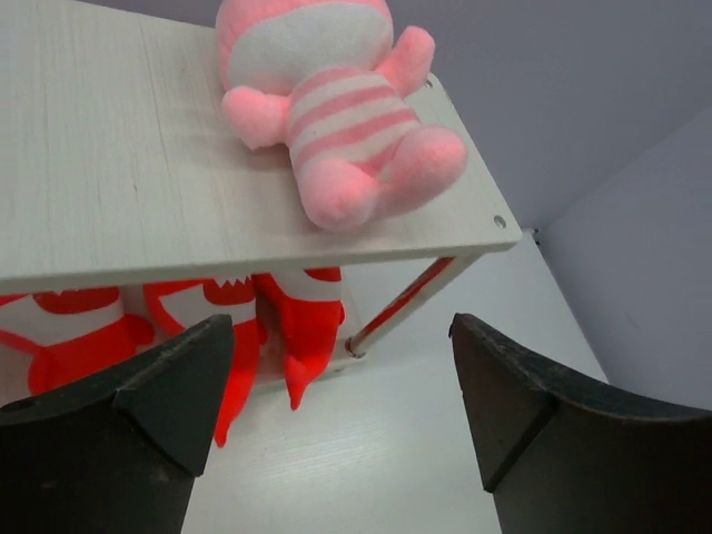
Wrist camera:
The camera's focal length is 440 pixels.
From the camera's view, does the metal leg near 446,269 add to the count of things on the gripper's left side?
No.
If the metal leg near 446,269 is dragged toward the pink plush toy near 317,80, which side of the metal leg near 446,269 trails, right or left?
Right.
If the camera's view of one object were obstructed by the other after lining them up, which would be doing the obstructing, the metal leg near 446,269 or the pink plush toy near 317,80?
The pink plush toy.
